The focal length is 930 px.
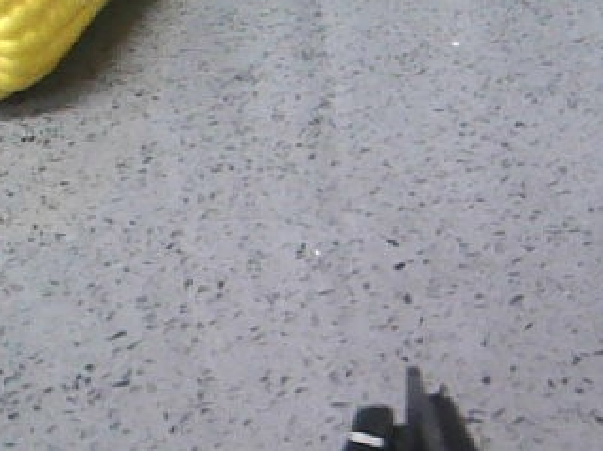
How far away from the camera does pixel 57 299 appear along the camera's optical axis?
21.2cm

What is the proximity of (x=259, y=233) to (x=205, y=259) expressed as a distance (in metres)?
0.015

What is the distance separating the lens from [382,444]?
99mm

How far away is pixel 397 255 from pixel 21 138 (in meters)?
0.118

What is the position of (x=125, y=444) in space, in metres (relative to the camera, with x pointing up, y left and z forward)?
(-0.041, 0.032, 0.178)

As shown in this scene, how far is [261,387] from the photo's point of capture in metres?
0.185

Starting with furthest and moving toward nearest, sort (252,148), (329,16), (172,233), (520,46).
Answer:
(329,16)
(520,46)
(252,148)
(172,233)

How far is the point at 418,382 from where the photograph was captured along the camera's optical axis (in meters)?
0.166

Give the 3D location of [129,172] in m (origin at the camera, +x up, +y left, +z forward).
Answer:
(0.014, 0.045, 0.249)

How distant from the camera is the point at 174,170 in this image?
248 mm

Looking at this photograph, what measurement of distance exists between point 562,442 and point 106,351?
93 mm

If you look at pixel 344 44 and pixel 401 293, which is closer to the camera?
pixel 401 293

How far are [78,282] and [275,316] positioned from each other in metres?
0.048

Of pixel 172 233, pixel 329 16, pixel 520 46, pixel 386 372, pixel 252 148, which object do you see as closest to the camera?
pixel 386 372

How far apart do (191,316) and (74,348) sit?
2.4 cm

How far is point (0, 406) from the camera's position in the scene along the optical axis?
7.42 inches

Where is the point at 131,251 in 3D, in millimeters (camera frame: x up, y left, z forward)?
(-6, 39, 223)

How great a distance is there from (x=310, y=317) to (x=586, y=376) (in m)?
0.058

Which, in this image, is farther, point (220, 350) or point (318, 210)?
point (318, 210)

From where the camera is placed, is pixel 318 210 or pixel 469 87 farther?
pixel 469 87

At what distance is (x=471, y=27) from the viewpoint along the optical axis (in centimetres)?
29.8

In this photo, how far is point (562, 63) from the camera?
0.273 metres

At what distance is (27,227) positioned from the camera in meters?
0.235
